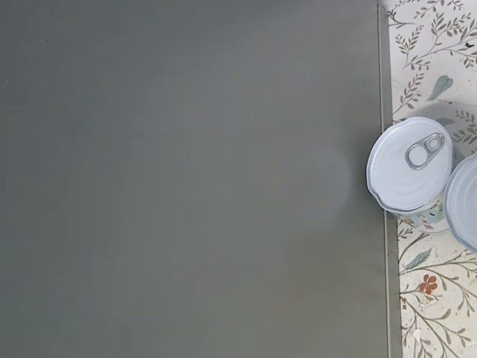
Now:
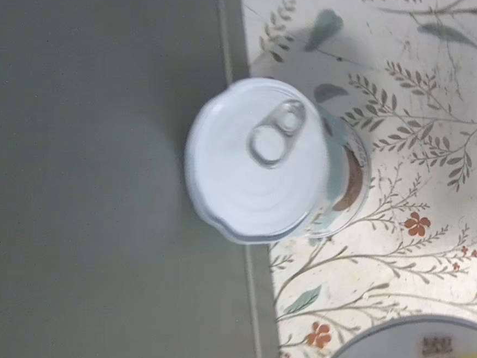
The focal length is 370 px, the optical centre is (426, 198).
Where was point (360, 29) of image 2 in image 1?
[464, 84]
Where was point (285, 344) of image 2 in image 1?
[403, 291]
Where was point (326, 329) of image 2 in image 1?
[433, 279]
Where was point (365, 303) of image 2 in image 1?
[462, 259]
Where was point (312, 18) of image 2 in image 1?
[434, 81]
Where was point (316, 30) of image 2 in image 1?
[436, 88]
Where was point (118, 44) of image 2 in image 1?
[338, 84]
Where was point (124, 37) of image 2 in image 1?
[340, 82]
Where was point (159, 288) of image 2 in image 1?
[343, 212]
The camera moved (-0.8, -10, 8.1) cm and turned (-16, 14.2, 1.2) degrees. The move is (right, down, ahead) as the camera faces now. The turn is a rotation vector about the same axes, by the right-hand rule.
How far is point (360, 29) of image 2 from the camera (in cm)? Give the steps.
Same point in image 1: (464, 84)
Lens distortion: small, but non-square pixels can throw off triangulation
Depth by eye ≈ 23.8 cm
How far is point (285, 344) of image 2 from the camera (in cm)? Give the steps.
Same point in image 1: (403, 291)
Lens distortion: small, but non-square pixels can throw off triangulation
Depth by eye ≈ 23.6 cm
